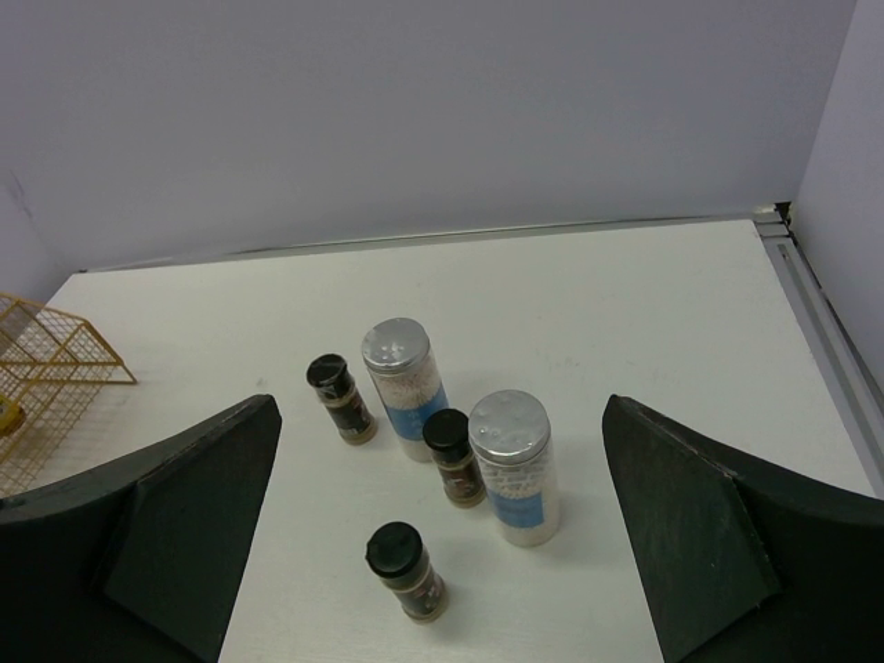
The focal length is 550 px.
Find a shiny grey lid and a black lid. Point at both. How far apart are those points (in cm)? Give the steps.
Shiny grey lid: pixel (507, 421), depth ≈ 38.2 cm
Black lid: pixel (394, 549), depth ≈ 37.9 cm
Difference across the image ≈ 11.9 cm
Depth difference = 38.2 − 37.9 = 0.3 cm
Total distance = √(difference across the image² + depth difference²) = √(11.9² + 0.3²) = 11.9 cm
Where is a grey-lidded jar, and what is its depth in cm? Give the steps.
Pixel: (397, 352)
Edges: (381, 401), (438, 377)
Span in the image = √((438 − 381)² + (401 − 377)²) = 62 px
Actual span ≈ 5.5 cm
Distance from the camera = focal length × actual span / span in the image = 550 × 5.5 / 62 = 48.8 cm
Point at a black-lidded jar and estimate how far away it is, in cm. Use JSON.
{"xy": [446, 431], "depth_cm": 44.1}
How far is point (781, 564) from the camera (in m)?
0.07
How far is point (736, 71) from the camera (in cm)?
61.8
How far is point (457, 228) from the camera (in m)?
0.83
